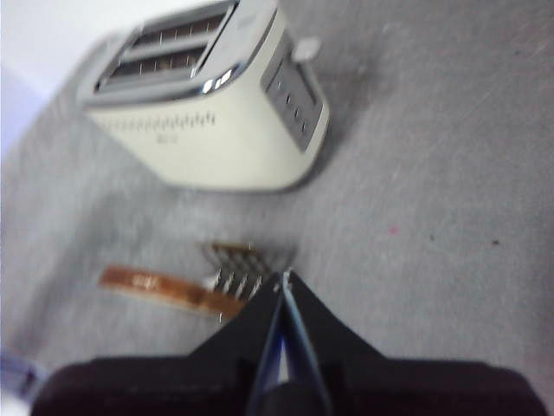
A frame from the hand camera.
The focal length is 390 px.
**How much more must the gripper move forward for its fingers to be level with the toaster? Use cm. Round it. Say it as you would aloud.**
Twenty-five centimetres.

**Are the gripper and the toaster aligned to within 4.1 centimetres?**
No.

